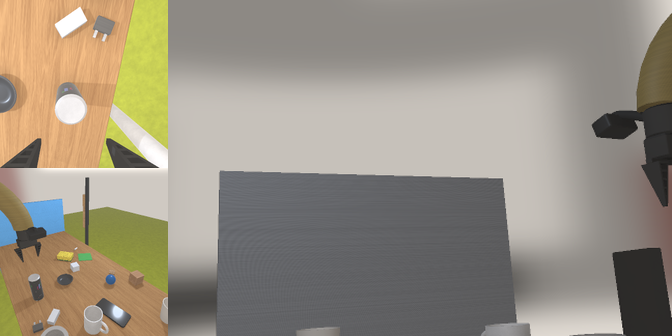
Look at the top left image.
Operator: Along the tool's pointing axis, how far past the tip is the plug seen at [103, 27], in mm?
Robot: 220 mm.
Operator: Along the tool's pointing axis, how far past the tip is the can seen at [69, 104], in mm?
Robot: 98 mm.
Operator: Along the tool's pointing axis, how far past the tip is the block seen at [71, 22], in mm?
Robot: 214 mm.
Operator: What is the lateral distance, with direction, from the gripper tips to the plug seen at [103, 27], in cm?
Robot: 8 cm to the right.
